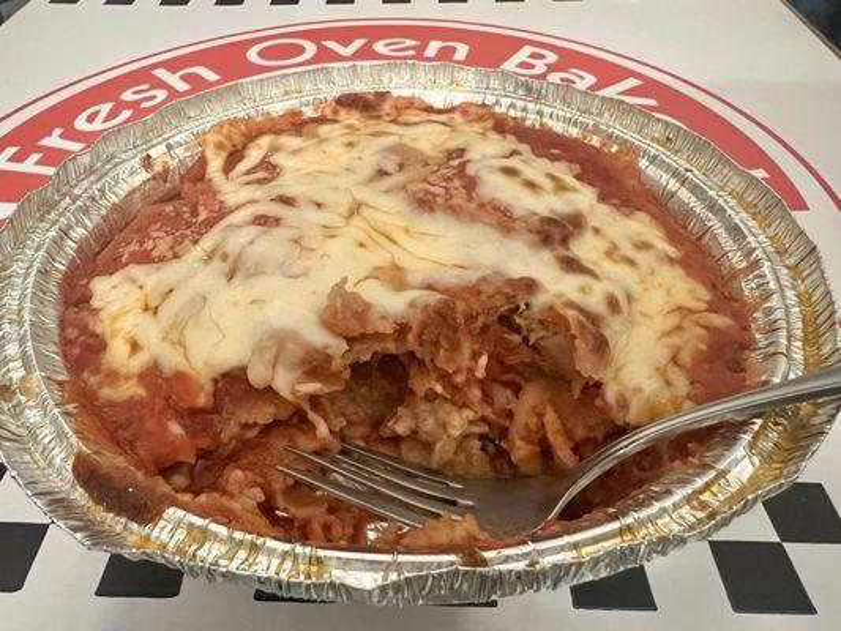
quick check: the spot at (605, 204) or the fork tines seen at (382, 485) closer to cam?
the fork tines seen at (382, 485)

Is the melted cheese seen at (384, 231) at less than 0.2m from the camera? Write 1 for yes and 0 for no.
0

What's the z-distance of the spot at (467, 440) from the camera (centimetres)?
26.8cm

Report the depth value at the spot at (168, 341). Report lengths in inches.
9.7in

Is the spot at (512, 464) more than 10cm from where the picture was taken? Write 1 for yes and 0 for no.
1

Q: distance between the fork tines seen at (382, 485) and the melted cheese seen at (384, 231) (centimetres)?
5.7cm

